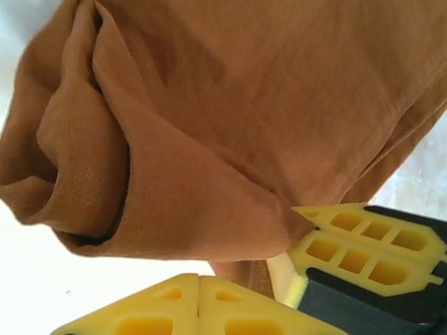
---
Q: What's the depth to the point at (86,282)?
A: 20.5cm
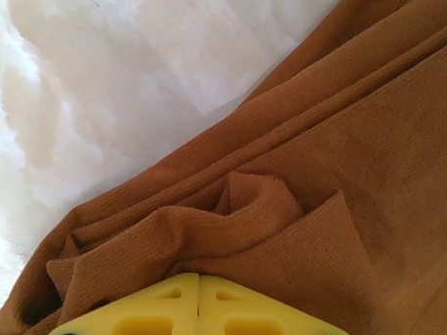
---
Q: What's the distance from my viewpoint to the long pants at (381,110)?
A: 11.0cm
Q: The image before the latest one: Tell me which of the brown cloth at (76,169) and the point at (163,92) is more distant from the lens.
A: the point at (163,92)
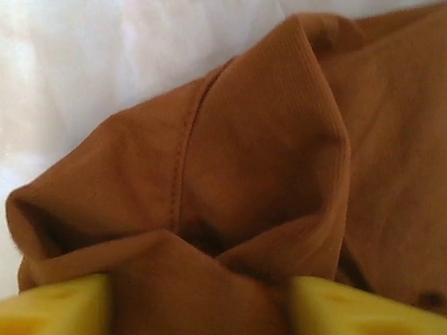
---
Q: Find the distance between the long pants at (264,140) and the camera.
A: 10.3cm
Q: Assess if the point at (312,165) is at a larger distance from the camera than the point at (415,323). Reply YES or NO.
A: YES
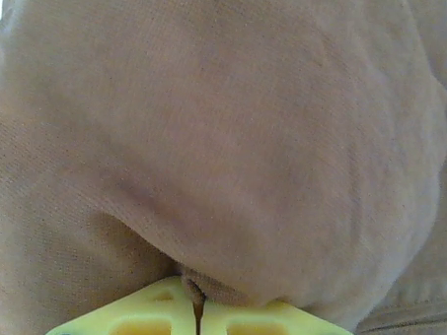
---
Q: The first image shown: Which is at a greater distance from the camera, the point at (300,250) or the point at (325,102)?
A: the point at (325,102)
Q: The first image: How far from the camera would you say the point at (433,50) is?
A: 30.3cm
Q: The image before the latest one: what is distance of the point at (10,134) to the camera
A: 10.1cm
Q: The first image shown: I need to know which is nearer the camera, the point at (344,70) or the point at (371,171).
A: the point at (344,70)
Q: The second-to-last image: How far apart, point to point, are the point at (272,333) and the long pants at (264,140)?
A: 4.7cm
